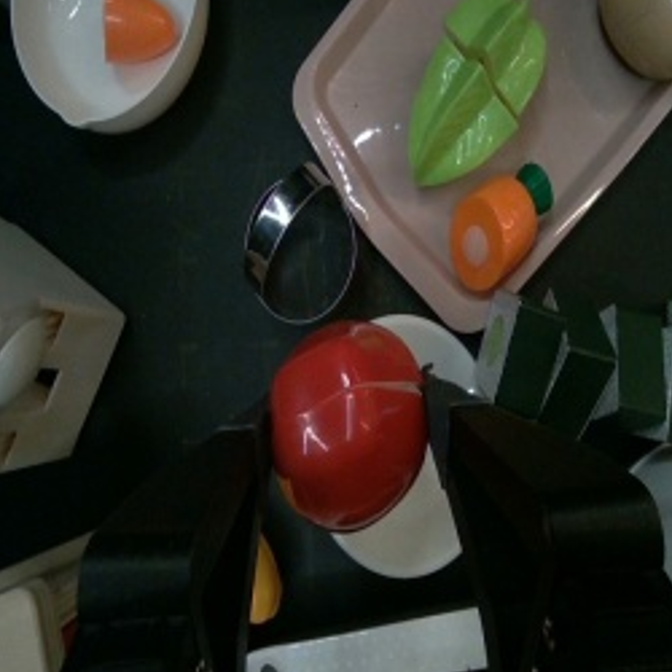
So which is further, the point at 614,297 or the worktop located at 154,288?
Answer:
The more distant is the worktop located at 154,288.
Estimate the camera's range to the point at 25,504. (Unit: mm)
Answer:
Roughly 271 mm from the viewpoint.
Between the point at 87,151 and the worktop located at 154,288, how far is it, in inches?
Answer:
3.4 in
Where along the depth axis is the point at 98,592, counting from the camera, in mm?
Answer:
Somewhere near 69 mm.
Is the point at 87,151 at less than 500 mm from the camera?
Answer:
yes
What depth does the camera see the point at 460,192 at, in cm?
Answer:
Around 23.9 cm.
